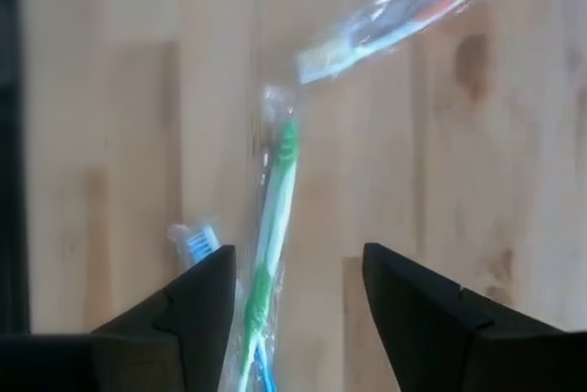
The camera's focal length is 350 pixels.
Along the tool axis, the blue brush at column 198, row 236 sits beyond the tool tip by 0.075 m.
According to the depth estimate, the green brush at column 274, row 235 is 0.187 m from the camera.
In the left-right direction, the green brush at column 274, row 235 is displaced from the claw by 0.010 m left.
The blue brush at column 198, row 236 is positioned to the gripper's left.
